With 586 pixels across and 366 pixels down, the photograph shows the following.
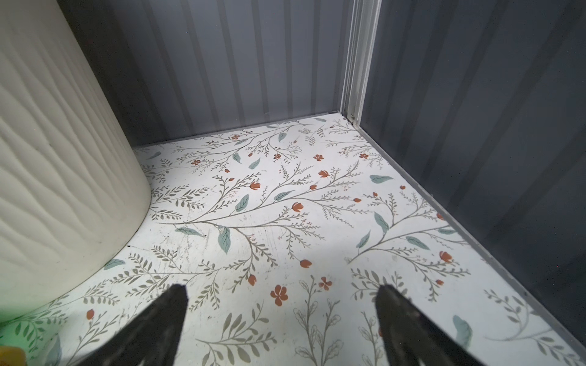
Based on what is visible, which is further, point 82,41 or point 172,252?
point 82,41

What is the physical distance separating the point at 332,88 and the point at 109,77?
438mm

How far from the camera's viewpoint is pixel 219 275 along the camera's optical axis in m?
0.21

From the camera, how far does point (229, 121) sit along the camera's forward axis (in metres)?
0.47

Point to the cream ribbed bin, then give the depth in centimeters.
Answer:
(63, 159), 17.4 centimeters

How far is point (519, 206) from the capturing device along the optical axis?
0.708ft

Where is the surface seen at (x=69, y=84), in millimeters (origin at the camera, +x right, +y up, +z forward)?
(-183, 76, 177)

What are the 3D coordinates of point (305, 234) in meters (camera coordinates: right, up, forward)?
(0.027, -0.062, 0.243)

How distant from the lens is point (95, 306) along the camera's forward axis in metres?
0.20

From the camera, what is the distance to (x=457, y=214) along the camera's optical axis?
287 millimetres

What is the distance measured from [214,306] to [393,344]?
16.3 centimetres

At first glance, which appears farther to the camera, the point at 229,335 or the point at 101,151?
the point at 101,151

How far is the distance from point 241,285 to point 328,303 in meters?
0.09

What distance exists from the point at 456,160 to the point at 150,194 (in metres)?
0.43

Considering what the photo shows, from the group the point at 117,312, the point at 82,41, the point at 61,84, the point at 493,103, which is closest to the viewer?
the point at 61,84

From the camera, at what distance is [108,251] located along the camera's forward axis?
0.23m

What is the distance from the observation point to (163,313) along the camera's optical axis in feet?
0.25

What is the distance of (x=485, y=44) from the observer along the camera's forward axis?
0.22 meters
